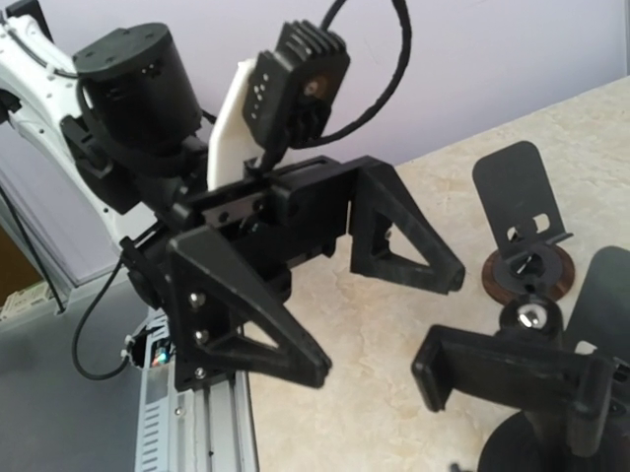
Tell me the distance between the camera and pixel 238,57. Report lengths in cm. Number only.
64.9

Depth reading at pixel 315,129 (cm)? Number only.
22.7

Relative to the camera, is pixel 247,113 nearer than pixel 380,305?
Yes.

which one closer to camera, pixel 272,83 or pixel 22,284?
pixel 272,83

